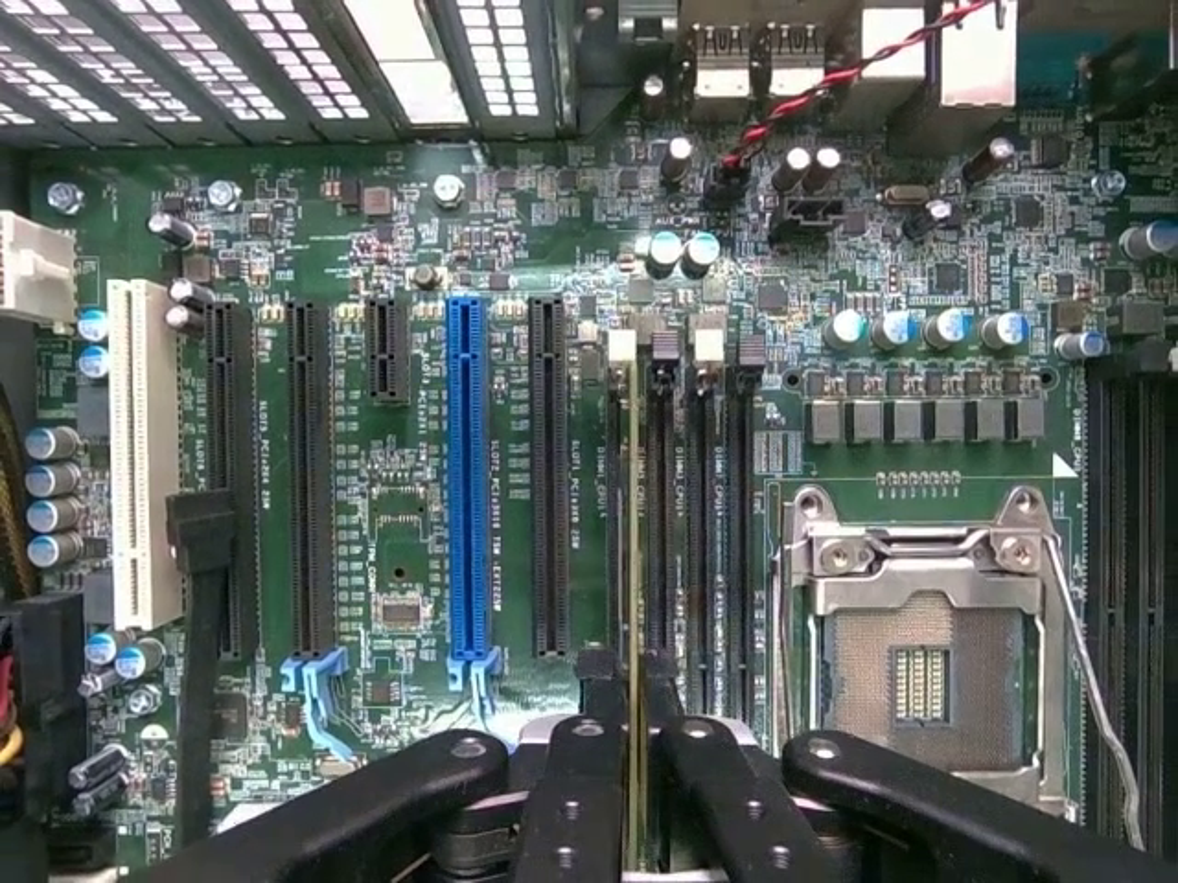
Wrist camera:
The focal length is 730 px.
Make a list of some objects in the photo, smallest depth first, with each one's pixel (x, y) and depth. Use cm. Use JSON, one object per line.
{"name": "black expansion slot", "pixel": [746, 374], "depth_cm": 17.3}
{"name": "white plastic connector", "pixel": [142, 348], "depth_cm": 17.6}
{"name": "silver cylindrical capacitor", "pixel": [1000, 151], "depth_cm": 17.7}
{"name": "silver cylindrical capacitor", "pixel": [170, 229], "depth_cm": 18.0}
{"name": "silver cylindrical capacitor", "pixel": [891, 330], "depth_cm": 18.1}
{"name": "silver cylindrical capacitor", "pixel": [945, 330], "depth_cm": 18.1}
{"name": "silver cylindrical capacitor", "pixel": [1007, 330], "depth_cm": 18.1}
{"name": "silver cylindrical capacitor", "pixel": [845, 328], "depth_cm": 18.1}
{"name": "silver cylindrical capacitor", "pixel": [702, 251], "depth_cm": 18.1}
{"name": "silver cylindrical capacitor", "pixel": [1085, 344], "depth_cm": 18.1}
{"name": "black expansion slot", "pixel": [308, 324], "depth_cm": 18.1}
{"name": "black expansion slot", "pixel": [389, 339], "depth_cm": 18.2}
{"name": "black expansion slot", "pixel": [229, 339], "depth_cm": 18.2}
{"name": "silver cylindrical capacitor", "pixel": [43, 444], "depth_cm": 18.3}
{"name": "black expansion slot", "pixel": [547, 343], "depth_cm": 18.3}
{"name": "silver cylindrical capacitor", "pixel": [43, 481], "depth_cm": 18.3}
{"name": "silver cylindrical capacitor", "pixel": [50, 516], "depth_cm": 18.4}
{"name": "silver cylindrical capacitor", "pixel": [144, 657], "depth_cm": 18.4}
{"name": "silver cylindrical capacitor", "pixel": [113, 758], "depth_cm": 18.9}

